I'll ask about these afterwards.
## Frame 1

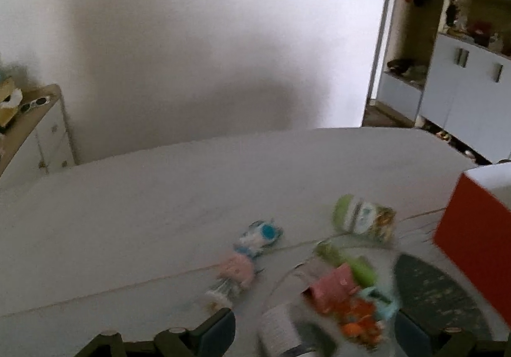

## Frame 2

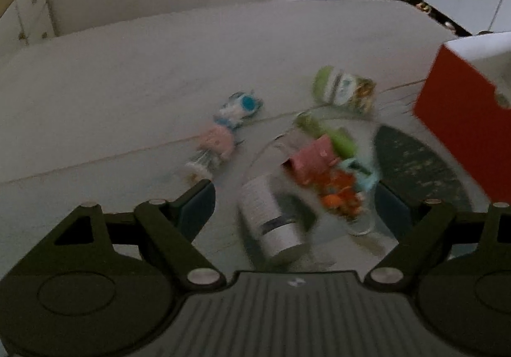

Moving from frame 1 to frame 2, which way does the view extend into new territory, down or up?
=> Down
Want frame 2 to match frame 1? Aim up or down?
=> Up
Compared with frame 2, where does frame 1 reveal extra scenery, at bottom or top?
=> Top
